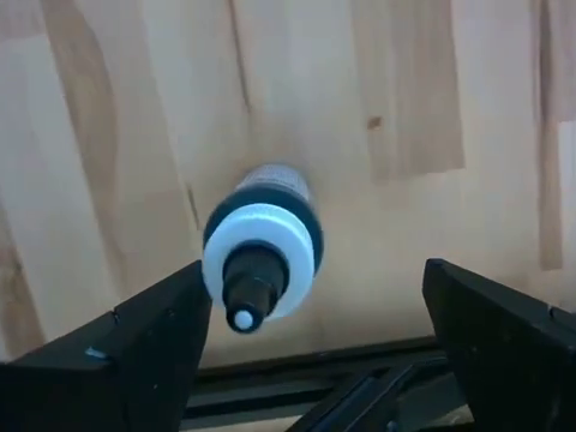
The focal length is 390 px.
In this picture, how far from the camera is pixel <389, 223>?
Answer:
18.6 cm
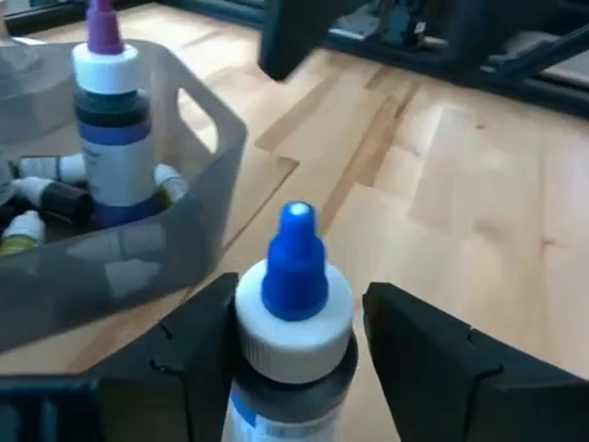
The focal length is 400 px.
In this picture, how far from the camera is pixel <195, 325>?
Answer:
7.3 cm
